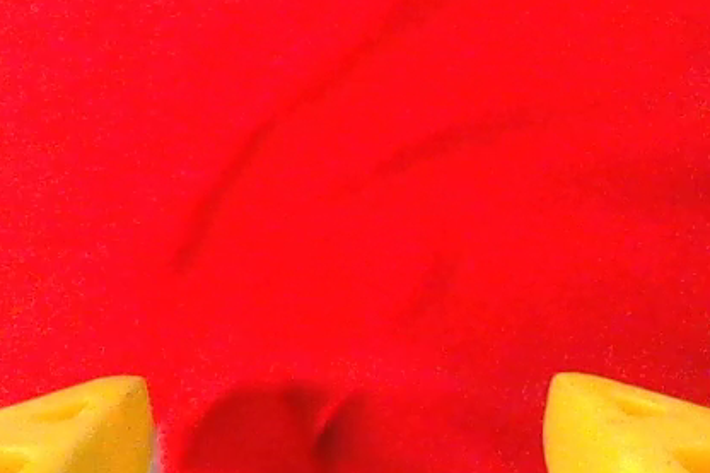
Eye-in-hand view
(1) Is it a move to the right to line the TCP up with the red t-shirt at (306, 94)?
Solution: no
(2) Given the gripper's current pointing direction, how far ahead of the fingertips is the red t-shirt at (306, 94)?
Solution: about 14 cm
